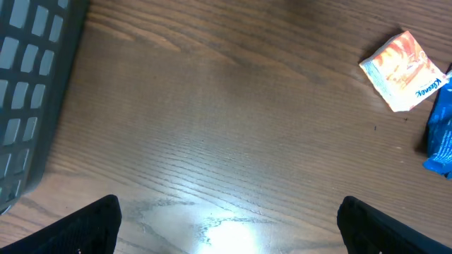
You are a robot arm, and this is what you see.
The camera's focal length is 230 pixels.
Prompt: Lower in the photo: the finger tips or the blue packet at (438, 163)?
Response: The finger tips are lower in the photo.

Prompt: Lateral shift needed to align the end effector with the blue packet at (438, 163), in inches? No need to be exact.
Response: Close to 10 in right.

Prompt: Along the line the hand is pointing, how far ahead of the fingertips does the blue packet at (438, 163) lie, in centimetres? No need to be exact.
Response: That'd be 16 cm.

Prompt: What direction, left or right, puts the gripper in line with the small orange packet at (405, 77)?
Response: right

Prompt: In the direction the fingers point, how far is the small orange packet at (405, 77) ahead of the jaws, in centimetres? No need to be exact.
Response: Looks like 18 cm.

